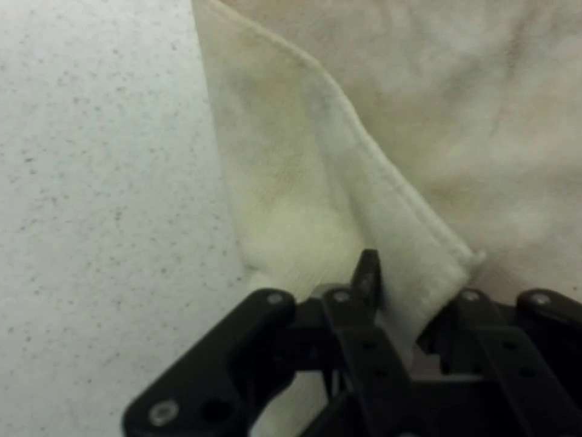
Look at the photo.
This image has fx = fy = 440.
Q: Next: depth of the point at (175, 317) minus depth of the point at (334, 123).
A: Approximately 3.2 centimeters.
Q: Next: depth of the point at (278, 162) minus depth of the point at (430, 340).
A: Approximately 3.9 centimeters.
Q: How far does the camera sit from the point at (285, 144)?
A: Somewhere near 19.0 centimeters.
Q: Compute the depth of the point at (542, 119) in camera coordinates.
A: Approximately 18.6 centimeters.
Q: what is distance between the point at (430, 340) and the point at (442, 163)
A: Somewhere around 7.9 centimeters.
Q: In this picture, how far from the camera is the point at (442, 163)?
A: The depth is 19.2 centimeters.
